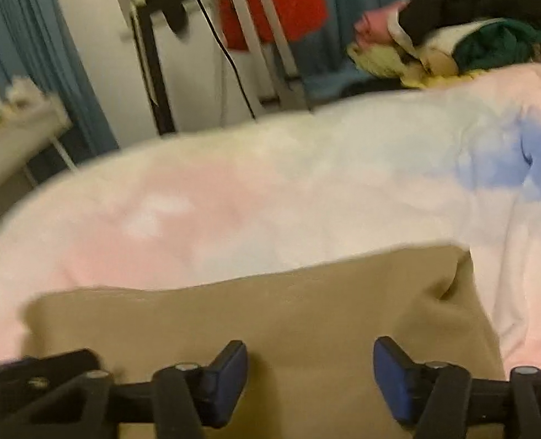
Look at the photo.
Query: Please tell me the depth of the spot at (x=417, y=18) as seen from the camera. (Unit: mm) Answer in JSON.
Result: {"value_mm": 911}
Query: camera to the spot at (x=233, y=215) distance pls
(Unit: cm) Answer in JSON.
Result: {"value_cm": 33.9}
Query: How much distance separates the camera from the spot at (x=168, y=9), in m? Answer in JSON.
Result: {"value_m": 1.426}
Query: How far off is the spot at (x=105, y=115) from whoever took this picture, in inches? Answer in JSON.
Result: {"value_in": 68.8}
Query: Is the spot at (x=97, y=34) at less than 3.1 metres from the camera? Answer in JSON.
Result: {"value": true}
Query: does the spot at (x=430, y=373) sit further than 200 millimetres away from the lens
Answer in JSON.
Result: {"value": false}
